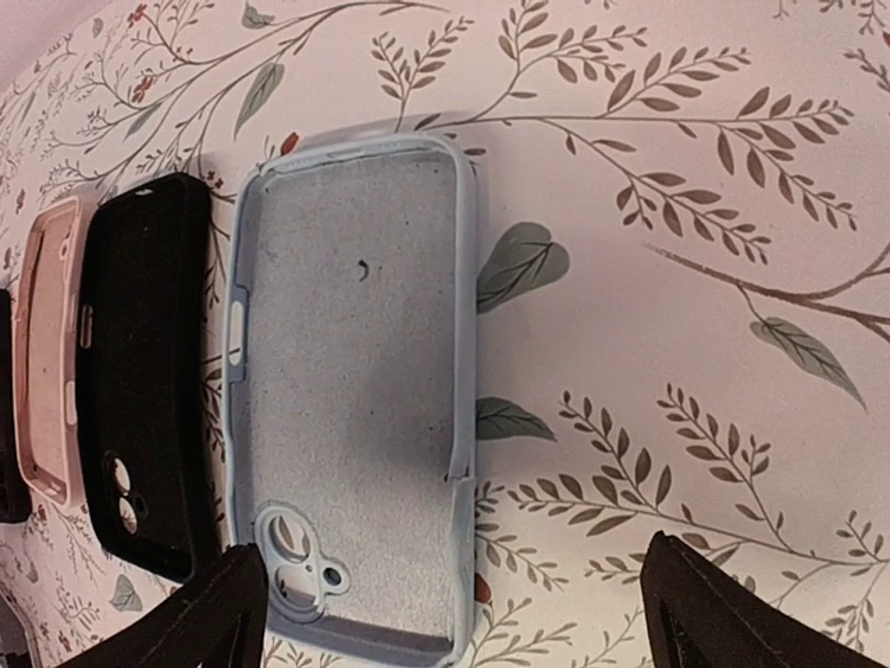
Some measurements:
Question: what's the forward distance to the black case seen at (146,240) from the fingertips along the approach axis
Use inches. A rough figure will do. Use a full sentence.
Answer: Along the tool axis, the black case seen at (146,240) sits beyond the tool tip by 4in.

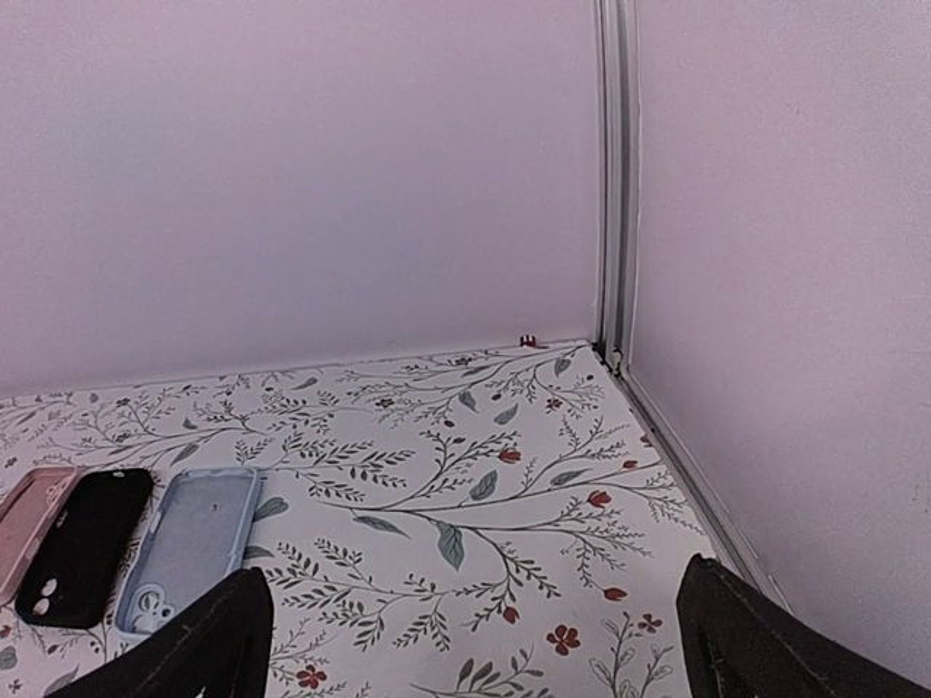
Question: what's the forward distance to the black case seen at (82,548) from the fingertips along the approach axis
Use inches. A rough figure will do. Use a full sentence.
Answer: Along the tool axis, the black case seen at (82,548) sits beyond the tool tip by 4in.

